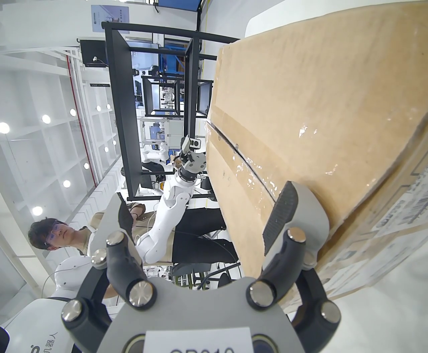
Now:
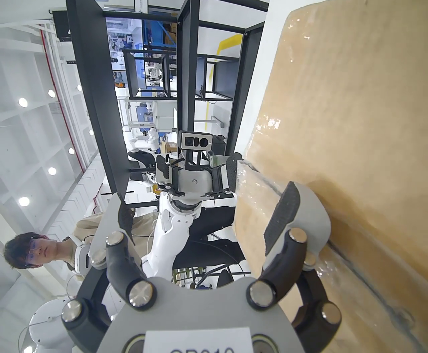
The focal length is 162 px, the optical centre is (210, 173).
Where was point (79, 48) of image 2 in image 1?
[114, 74]
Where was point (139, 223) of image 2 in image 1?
[147, 219]
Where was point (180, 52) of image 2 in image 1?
[187, 79]
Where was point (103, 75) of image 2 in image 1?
[128, 93]
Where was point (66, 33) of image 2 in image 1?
[91, 59]
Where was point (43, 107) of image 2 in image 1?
[64, 125]
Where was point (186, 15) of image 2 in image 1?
[191, 50]
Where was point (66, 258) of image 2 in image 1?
[80, 245]
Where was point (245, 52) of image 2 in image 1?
hidden
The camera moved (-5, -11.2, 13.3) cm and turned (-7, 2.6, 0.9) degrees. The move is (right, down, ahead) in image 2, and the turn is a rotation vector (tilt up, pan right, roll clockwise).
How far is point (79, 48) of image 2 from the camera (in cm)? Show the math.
Match in image 1: (114, 74)
Lens distortion: too large to triangulate
Depth by eye ~ 40.9 cm
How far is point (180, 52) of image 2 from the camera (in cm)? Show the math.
Match in image 1: (187, 79)
Lens distortion: too large to triangulate
Depth by eye ~ 66.9 cm
